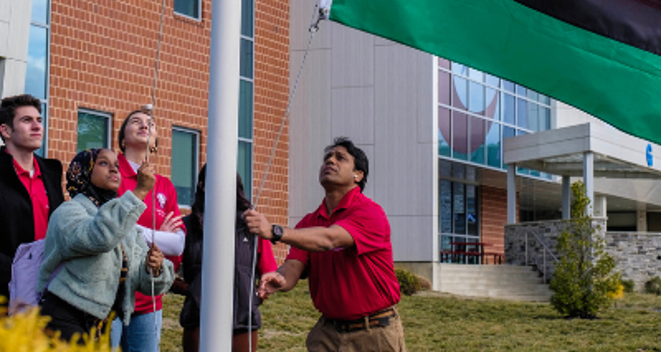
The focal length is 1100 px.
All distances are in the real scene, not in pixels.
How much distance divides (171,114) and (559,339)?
845cm

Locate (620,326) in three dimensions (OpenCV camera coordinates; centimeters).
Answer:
(473, 245, 1882)

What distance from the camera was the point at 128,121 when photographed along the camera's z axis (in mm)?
6302

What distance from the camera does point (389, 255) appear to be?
573 cm

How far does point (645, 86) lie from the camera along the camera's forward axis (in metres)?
6.12

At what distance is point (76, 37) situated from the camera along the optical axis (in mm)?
18579

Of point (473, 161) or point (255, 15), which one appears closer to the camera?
point (255, 15)

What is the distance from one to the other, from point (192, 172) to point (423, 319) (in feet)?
18.8

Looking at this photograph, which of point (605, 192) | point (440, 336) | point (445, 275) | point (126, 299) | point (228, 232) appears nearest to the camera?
point (228, 232)

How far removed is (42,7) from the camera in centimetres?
1789

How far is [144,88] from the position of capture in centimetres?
2013

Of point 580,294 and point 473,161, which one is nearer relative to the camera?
point 580,294

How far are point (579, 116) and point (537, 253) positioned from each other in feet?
33.0

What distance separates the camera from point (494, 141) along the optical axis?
31438 millimetres

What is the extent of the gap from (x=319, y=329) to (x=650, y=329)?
13.6m

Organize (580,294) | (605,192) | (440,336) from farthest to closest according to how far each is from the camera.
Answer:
(605,192)
(580,294)
(440,336)

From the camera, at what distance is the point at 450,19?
5561 millimetres

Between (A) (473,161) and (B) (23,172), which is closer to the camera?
(B) (23,172)

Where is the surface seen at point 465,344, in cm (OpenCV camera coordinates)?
(178, 225, 1514)

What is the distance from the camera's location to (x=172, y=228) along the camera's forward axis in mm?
5490

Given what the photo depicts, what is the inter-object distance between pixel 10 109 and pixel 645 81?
3391mm

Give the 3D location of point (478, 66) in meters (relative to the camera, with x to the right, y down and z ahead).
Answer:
(0.74, -0.55, 5.61)

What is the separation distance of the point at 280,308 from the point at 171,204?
11.3 metres
